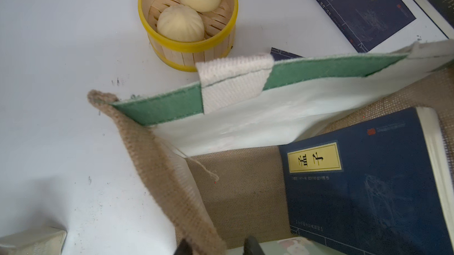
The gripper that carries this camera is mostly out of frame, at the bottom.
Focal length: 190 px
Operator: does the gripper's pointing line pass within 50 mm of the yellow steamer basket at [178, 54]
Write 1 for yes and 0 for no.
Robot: 0
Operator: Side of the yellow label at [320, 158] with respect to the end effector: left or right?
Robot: right
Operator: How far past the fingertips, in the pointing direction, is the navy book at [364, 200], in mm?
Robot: 78
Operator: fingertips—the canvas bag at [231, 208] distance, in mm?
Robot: 214
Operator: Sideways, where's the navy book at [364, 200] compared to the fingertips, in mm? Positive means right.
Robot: +148
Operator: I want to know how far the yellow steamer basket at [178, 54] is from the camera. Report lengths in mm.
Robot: 305
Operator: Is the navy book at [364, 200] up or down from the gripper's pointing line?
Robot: down
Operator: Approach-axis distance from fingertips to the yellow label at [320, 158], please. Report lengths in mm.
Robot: 140
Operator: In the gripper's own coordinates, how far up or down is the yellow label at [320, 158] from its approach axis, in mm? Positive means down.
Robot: +40
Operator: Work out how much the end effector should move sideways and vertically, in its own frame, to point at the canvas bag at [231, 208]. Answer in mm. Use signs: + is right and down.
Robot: +24, +141
